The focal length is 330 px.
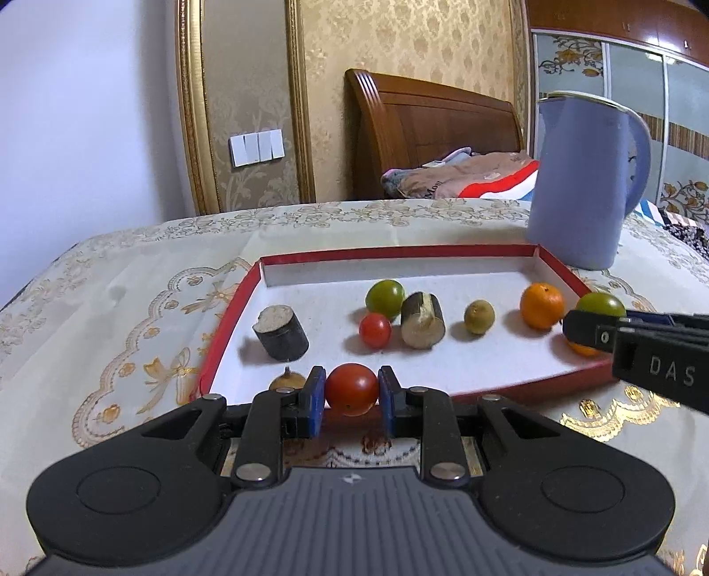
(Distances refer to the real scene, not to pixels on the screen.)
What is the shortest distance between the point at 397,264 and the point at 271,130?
769 millimetres

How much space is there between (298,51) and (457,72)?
1.20 metres

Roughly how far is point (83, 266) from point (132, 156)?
432mm

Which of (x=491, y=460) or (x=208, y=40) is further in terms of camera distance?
(x=208, y=40)

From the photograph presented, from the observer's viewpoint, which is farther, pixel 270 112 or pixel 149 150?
pixel 270 112

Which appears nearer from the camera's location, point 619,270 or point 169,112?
point 619,270

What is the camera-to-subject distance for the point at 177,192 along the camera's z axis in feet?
2.76

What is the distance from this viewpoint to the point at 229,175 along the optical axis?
2.815 ft

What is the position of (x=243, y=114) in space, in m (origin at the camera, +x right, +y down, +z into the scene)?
(-0.307, -0.513, 0.815)

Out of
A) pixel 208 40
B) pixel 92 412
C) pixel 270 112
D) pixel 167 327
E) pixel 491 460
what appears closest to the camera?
pixel 491 460

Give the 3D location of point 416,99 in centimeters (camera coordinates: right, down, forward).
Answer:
(29.1, -86.8, 127.2)

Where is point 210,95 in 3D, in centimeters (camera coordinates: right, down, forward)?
(-38.0, -53.4, 71.9)

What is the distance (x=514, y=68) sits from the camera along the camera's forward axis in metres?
2.09

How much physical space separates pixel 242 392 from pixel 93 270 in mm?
419

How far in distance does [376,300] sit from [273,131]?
83.1 cm

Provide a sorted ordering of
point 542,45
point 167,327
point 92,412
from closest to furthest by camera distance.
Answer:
point 92,412, point 167,327, point 542,45

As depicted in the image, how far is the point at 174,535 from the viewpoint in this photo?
0.125 feet

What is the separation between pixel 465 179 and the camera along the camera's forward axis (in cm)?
108.9

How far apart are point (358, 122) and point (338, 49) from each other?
31.6 centimetres

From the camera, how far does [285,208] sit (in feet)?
1.97

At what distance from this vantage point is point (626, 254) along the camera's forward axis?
403mm

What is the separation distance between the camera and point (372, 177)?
1.19 m

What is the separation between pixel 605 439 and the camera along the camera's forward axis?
16.1 cm
